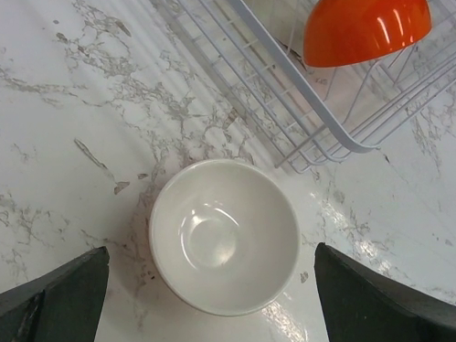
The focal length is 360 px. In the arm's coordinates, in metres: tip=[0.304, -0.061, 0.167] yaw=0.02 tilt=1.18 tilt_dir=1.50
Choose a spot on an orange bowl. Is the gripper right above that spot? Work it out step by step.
Orange bowl: pixel (354, 26)
Spot straight below the gripper: (177, 281)
Error right in the picture ≈ 0.133 m
Error up in the picture ≈ 0.202 m
Picture right, in the arm's axes = (cos(yaw), sin(yaw)) = (cos(0.02), sin(0.02)) = (1.000, 0.020)
Picture up, in the arm's axes = (-sin(yaw), cos(yaw)) = (-0.020, 1.000)
Move = error right × picture right + error up × picture up = 0.133 × (1.000, 0.020) + 0.202 × (-0.020, 1.000) = (0.129, 0.205) m
Goal = tip + move = (0.304, -0.061) + (0.129, 0.205) = (0.433, 0.144) m
Length of the move = √(0.129² + 0.205²) = 0.242 m
Lined up (within 0.02 m)? 0.242 ≥ 0.02, so no
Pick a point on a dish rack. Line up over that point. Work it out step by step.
Dish rack: pixel (360, 104)
Spot straight below the gripper: (177, 281)
Error right in the picture ≈ 0.207 m
Error up in the picture ≈ 0.203 m
Picture right, in the arm's axes = (cos(yaw), sin(yaw)) = (cos(0.02), sin(0.02)) = (1.000, 0.020)
Picture up, in the arm's axes = (-sin(yaw), cos(yaw)) = (-0.020, 1.000)
Move = error right × picture right + error up × picture up = 0.207 × (1.000, 0.020) + 0.203 × (-0.020, 1.000) = (0.203, 0.207) m
Goal = tip + move = (0.304, -0.061) + (0.203, 0.207) = (0.507, 0.146) m
Length of the move = √(0.203² + 0.207²) = 0.290 m
Lined up before the move (within 0.02 m)? 0.290 ≥ 0.02, so no
